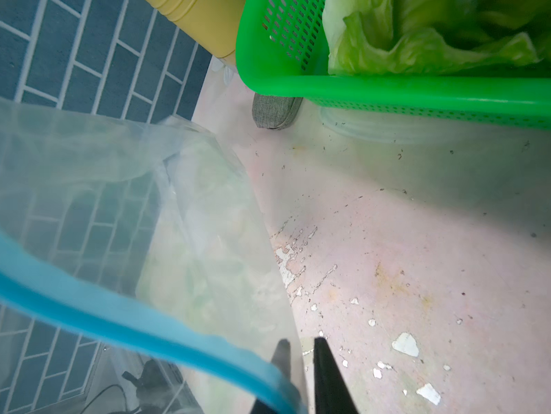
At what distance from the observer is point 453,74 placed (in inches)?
4.57

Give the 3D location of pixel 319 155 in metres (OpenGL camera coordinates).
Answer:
(0.055, 0.058, -0.281)

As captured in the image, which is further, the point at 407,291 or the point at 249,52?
the point at 249,52

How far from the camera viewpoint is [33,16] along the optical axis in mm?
370

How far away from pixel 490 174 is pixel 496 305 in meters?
0.095

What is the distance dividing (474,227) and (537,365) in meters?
0.094

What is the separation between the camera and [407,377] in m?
0.186

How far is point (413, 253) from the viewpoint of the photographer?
19.8 cm

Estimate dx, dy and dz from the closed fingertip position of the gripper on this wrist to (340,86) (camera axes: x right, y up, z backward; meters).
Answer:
(0.036, 0.130, -0.065)

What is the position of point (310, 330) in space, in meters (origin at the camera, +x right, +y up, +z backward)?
(0.040, -0.127, -0.251)

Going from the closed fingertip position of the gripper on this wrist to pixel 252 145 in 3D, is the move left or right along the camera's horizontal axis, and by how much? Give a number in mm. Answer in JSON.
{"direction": "left", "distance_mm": 42}

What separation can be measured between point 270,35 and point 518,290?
0.309 m

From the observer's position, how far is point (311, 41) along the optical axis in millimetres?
288

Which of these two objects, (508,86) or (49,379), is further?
(49,379)

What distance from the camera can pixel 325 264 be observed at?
25.2cm

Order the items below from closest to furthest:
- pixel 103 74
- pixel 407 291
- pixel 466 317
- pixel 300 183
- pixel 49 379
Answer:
pixel 466 317 → pixel 407 291 → pixel 300 183 → pixel 103 74 → pixel 49 379

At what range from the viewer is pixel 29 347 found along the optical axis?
1.641 feet

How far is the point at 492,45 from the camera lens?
0.332 feet

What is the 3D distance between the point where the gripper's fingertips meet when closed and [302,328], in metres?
0.182

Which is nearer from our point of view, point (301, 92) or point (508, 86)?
point (508, 86)

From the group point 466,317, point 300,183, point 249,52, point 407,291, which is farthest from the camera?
point 300,183

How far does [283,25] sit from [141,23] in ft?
1.079

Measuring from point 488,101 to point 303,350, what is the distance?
255 millimetres

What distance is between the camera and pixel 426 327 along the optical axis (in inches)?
7.22

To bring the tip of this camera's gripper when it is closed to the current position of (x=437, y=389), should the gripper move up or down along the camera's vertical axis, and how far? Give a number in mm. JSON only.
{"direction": "down", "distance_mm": 84}

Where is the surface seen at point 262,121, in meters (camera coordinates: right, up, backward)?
(-0.015, 0.109, -0.328)

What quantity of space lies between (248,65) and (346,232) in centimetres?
18.8
